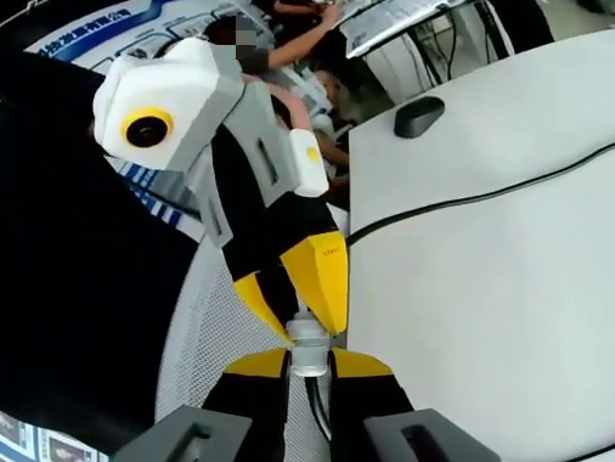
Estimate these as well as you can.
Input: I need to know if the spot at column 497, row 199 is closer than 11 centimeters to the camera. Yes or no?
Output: No
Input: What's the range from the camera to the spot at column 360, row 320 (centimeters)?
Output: It's 27 centimeters away.
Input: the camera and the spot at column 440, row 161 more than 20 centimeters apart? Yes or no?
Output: Yes
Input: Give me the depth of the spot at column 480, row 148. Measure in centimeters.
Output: 26 centimeters or so.
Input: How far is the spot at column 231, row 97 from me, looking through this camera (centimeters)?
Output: Maybe 10 centimeters.
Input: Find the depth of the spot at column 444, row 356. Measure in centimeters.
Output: Around 19 centimeters.
